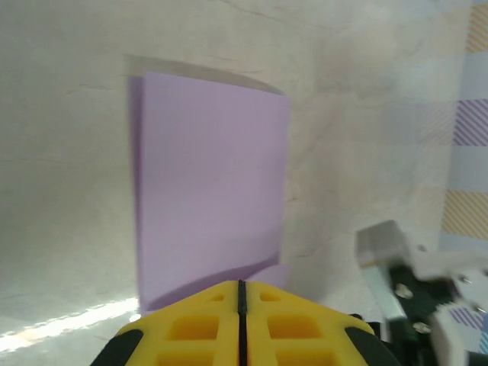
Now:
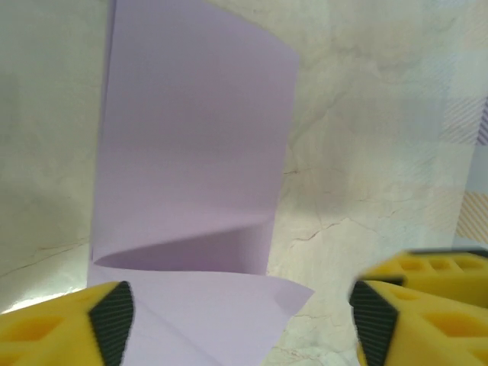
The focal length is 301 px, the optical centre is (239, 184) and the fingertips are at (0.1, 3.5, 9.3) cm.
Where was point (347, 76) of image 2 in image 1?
[332, 109]
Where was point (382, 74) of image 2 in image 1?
[363, 101]
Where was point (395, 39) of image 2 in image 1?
[371, 69]
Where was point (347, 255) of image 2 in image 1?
[344, 263]
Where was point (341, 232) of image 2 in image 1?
[338, 243]
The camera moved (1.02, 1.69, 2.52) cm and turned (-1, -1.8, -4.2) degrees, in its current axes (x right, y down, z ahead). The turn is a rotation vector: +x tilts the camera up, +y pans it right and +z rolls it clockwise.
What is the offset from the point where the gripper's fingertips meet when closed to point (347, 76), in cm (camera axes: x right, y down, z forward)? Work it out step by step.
In image 1: (332, 109)
Lens distortion: small
With the camera's turn undone = (332, 109) rotated by (1, 1.8, 4.2) degrees = (348, 110)
Shift in y = 110 − 76 = 34 px
Pixels from centre = 110 − 184 = -74 px
Depth = (focal length × move down − pixels from centre × move ahead) ÷ shift = (301 × 1.69 − (-74) × 2.52) ÷ 34 = (508.69 − (-186.48)) ÷ 34 = 695.17 ÷ 34 = 20.4 cm
Right of the camera = (x − centre x) × depth ÷ focal length = (347 − 239) × 20.4 ÷ 301 = 7.3 cm
Down from the camera = (y − centre y) × depth ÷ focal length = (76 − 184) × 20.4 ÷ 301 = -7.3 cm
Offset = (right, down, depth) − fingertips = (7.3, -7.3, 20.4) − (0.1, 3.5, 9.3) = (7.2, -10.8, 11.1) cm
Would closing now pinch that exact spot? no
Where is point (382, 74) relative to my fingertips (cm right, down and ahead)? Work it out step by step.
In image 1: (363, 101)
Lens distortion: small
With the camera's turn undone = (363, 101) rotated by (1, 1.8, 4.2) degrees = (381, 104)
Shift in y = 104 − 74 = 30 px
Pixels from centre = 104 − 184 = -80 px
Depth = (focal length × move down − pixels from centre × move ahead) ÷ shift = (301 × 1.69 − (-80) × 2.52) ÷ 30 = (508.69 − (-201.6)) ÷ 30 = 710.29 ÷ 30 = 23.7 cm
Right of the camera ≈ 11.4 cm
Down from the camera ≈ -8.8 cm
Offset = (right, down, depth) − fingertips = (11.4, -8.8, 23.7) − (0.1, 3.5, 9.3) = (11.3, -12.3, 14.4) cm
Would closing now pinch that exact spot? no
